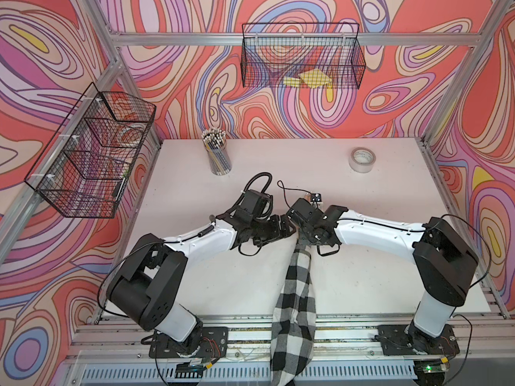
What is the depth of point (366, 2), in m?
0.865
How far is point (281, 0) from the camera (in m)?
0.854
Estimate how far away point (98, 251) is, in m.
0.868
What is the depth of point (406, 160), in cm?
115.9
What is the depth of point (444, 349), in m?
0.733
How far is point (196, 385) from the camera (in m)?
0.693
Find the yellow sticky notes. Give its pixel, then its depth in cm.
(314, 78), 92.6 cm
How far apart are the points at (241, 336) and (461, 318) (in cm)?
55.6
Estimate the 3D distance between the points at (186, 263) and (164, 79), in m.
0.796
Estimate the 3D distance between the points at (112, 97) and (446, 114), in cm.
124.7
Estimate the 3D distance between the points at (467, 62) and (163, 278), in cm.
111.7
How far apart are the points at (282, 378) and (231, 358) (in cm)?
15.0
